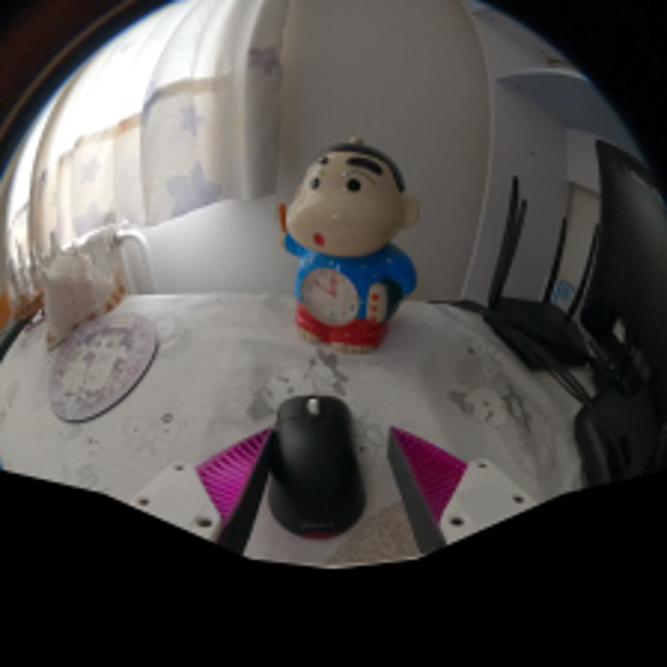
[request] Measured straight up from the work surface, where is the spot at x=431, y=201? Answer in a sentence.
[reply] It's 13.6 centimeters up.
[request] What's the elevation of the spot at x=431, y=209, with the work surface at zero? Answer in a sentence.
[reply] Its height is 11.8 centimeters.
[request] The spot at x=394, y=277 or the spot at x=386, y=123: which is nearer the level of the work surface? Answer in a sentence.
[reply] The spot at x=394, y=277 is lower.
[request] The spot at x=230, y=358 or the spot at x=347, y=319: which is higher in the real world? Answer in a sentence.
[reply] The spot at x=347, y=319 is higher.
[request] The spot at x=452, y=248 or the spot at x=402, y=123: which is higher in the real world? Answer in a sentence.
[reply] It's the spot at x=402, y=123.
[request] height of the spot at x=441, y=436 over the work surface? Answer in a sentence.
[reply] It's 0.0 centimeters up.
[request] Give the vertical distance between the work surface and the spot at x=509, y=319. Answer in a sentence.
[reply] It's 3.5 centimeters up.
